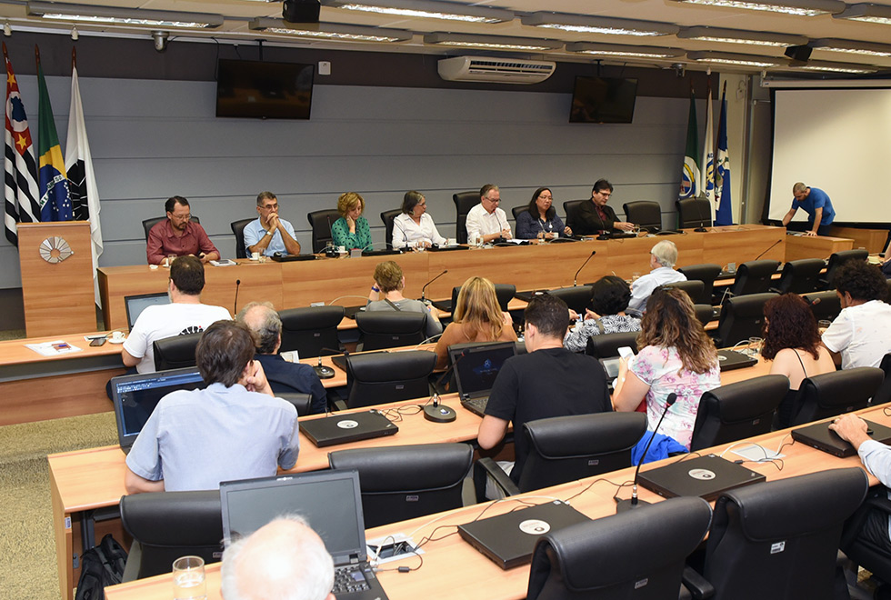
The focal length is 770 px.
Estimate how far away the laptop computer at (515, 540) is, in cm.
225.6
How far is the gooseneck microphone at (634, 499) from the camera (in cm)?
244.1
